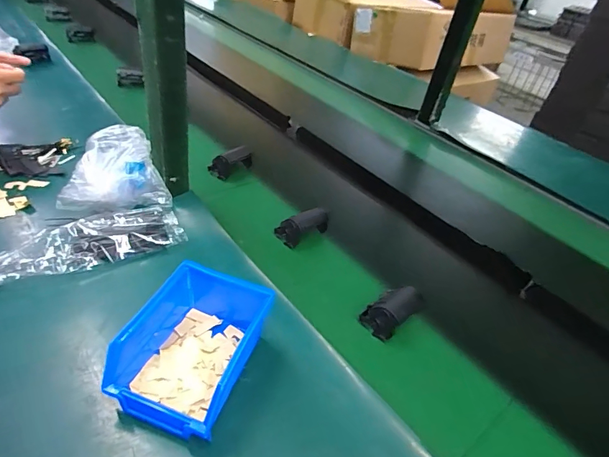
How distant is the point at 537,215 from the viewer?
81.7cm

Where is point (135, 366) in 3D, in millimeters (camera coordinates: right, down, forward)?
(-163, 134, 391)

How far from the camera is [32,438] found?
35.2 centimetres

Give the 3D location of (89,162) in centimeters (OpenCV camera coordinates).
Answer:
(-29.1, -8.9, 54.7)

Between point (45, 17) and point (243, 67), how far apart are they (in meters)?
0.662

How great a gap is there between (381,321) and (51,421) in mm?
344

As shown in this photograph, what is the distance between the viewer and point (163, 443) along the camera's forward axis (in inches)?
14.18

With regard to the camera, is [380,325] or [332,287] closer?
[380,325]

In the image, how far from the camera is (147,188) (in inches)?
22.95

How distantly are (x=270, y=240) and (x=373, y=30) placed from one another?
122.6 centimetres

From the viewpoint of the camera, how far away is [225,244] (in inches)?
21.96

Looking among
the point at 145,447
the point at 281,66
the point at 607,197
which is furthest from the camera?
the point at 281,66

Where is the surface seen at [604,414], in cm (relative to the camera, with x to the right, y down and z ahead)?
(38.0, 23.6, 51.2)

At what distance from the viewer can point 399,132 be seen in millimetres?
1023

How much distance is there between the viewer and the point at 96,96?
88.3cm

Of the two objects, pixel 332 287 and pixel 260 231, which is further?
pixel 260 231

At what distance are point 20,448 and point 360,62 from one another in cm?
156.3

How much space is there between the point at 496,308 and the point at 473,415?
9.01 inches

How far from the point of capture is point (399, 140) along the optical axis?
1003 mm

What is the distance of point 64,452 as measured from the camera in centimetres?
34.4

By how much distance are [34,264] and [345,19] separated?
5.083ft

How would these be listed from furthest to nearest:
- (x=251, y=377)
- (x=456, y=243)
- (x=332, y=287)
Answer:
(x=456, y=243)
(x=332, y=287)
(x=251, y=377)

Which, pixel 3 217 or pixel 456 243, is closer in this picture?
pixel 3 217
